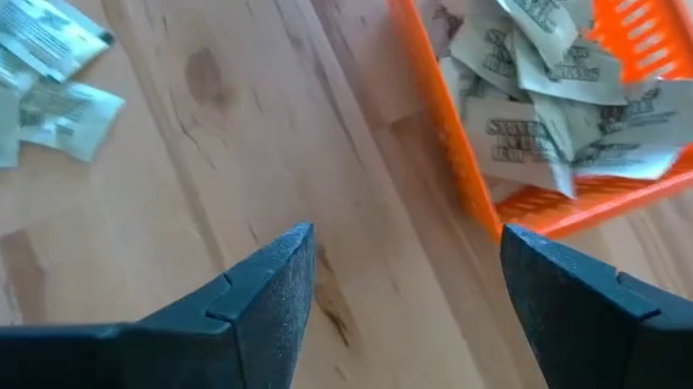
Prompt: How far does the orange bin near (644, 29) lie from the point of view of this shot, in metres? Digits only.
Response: 0.176

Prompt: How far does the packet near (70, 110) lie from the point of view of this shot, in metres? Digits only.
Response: 0.189

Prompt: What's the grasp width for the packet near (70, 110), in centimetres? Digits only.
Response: 4.1

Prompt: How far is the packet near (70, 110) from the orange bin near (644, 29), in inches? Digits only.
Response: 10.6

